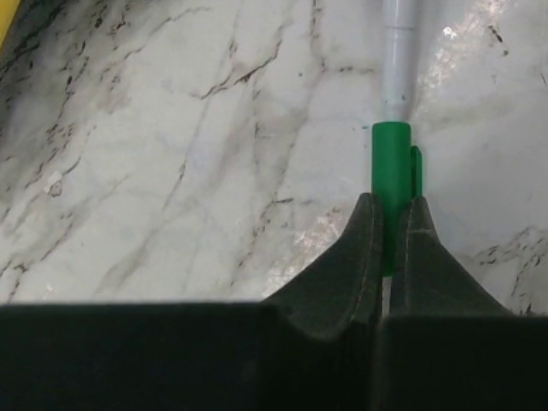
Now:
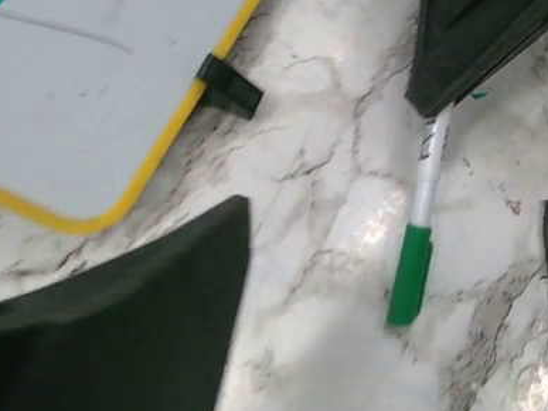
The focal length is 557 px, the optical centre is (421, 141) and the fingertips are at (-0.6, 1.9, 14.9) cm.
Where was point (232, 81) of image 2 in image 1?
out of view
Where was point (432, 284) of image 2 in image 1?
[443, 232]
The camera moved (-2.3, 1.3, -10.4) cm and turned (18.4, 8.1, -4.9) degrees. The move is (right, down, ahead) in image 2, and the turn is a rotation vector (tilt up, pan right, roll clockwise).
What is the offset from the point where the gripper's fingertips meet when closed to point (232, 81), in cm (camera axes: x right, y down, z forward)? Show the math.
Match in image 1: out of view, so can't triangulate
Depth ≈ 24.1 cm
Right of the camera = (x - centre x) × depth / focal length = (232 - 421) × 24.1 / 557 = -8.2 cm
Down from the camera = (y - centre y) × depth / focal length = (81 - 141) × 24.1 / 557 = -2.6 cm
Offset = (right, down, depth) - fingertips = (-8.2, -2.6, 24.1) - (-0.6, 1.9, 14.9) = (-7.6, -4.5, 9.2) cm
Between the fingers? no
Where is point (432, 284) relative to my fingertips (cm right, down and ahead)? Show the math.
Match in image 1: (443, 232)
Lens distortion: small
With the camera's turn undone = (443, 232) rotated by (-18.4, -8.1, 4.9) degrees = (344, 433)
Parallax in y = 433 - 284 = 149 px
Pixels from centre = 433 - 141 = 292 px
Depth = (focal length × move down - pixels from centre × move ahead) / parallax = (557 × 1.3 - 292 × (-10.4)) / 149 = (724.1 - (-3036.8)) / 149 = 3760.9 / 149 = 25.2 cm
Right of the camera = (x - centre x) × depth / focal length = (432 - 421) × 25.2 / 557 = 0.5 cm
Down from the camera = (y - centre y) × depth / focal length = (284 - 141) × 25.2 / 557 = 6.5 cm
Offset = (right, down, depth) - fingertips = (0.5, 6.5, 25.2) - (-0.6, 1.9, 14.9) = (1.1, 4.6, 10.3) cm
Between the fingers? no
